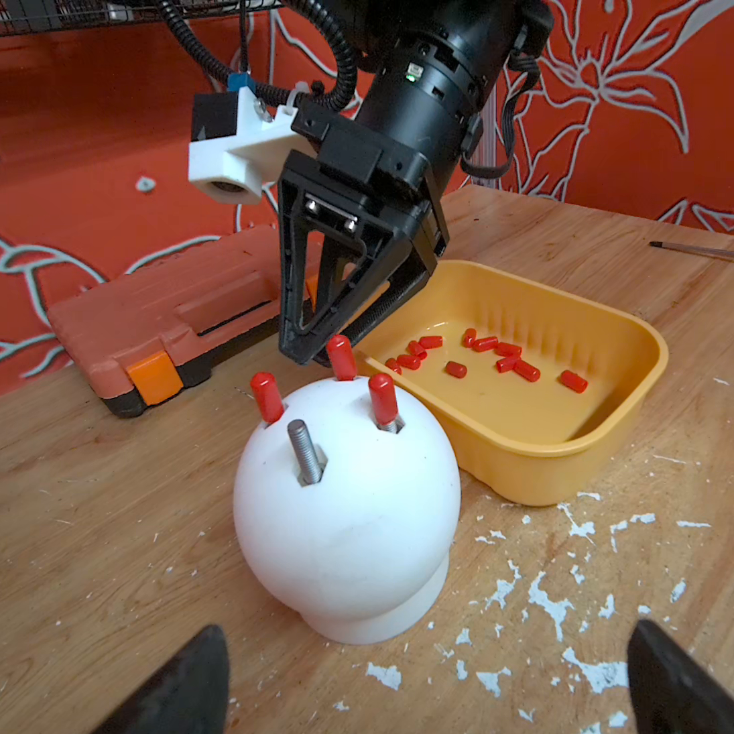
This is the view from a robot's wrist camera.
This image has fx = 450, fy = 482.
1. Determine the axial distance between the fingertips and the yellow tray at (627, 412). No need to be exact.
The axial distance from the jaws to the yellow tray is 0.17 m.
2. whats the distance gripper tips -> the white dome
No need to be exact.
From the end effector fingertips to the white dome it is 0.10 m.
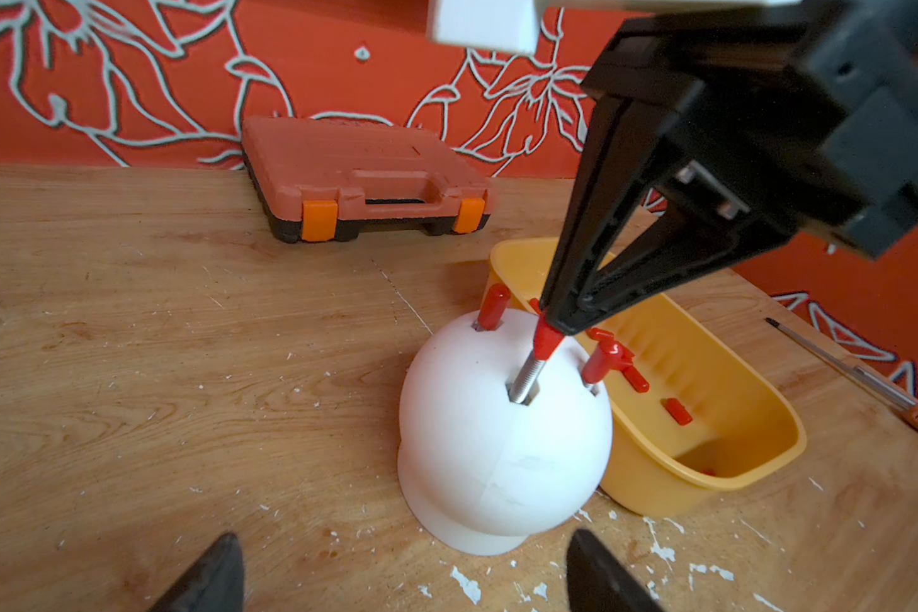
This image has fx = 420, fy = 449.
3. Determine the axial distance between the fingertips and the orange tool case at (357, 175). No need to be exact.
The axial distance from the jaws to the orange tool case is 0.40 m.
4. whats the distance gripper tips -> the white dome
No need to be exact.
From the end effector fingertips to the white dome it is 0.11 m.
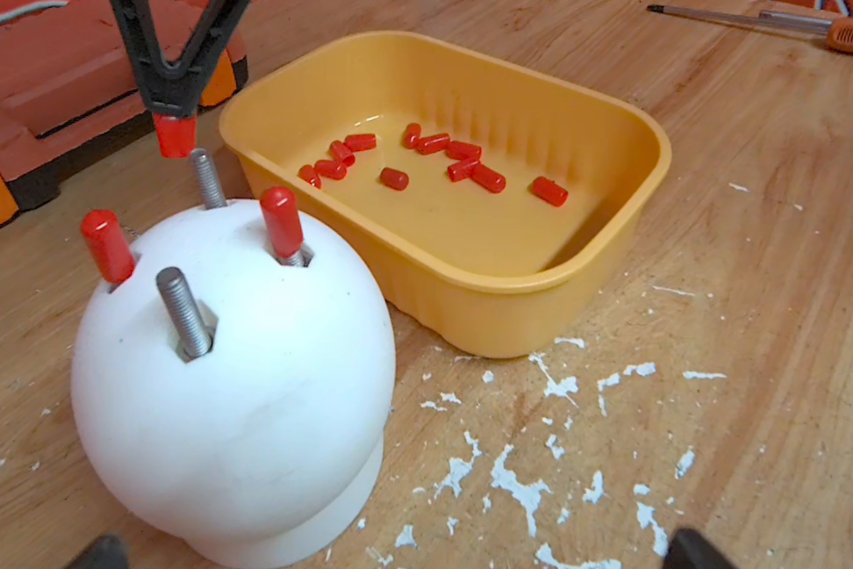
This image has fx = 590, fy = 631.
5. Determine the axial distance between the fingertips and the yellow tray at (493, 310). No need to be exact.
The axial distance from the jaws to the yellow tray is 0.15 m.
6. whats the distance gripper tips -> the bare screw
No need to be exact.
From the end effector fingertips to the bare screw it is 0.15 m.
